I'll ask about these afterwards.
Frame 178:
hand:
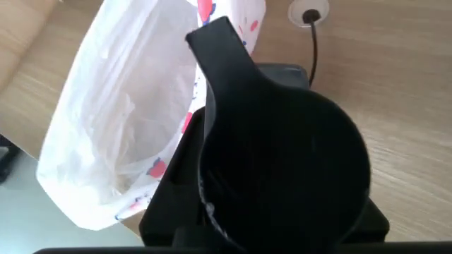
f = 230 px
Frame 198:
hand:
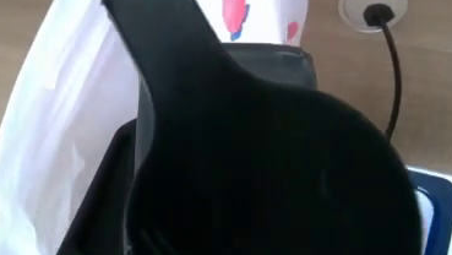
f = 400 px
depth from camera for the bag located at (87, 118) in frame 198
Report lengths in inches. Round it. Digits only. 14
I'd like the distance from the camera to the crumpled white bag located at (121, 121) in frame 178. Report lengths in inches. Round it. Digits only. 14
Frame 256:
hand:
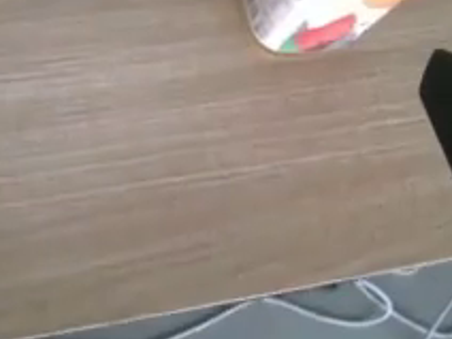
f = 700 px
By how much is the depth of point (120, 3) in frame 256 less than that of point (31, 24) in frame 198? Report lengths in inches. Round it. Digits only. 4
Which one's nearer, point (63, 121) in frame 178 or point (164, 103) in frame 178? point (63, 121) in frame 178
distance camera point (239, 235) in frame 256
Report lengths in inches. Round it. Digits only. 14
